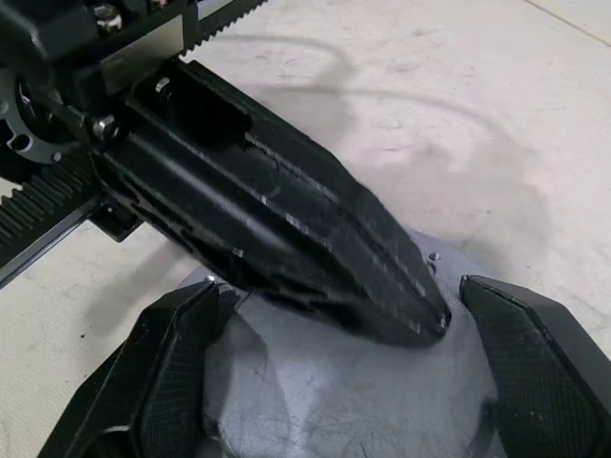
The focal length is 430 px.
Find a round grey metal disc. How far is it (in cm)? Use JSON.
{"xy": [334, 421], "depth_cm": 8.1}
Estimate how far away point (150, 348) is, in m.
0.071
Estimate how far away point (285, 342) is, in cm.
9.0
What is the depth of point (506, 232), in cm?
15.9
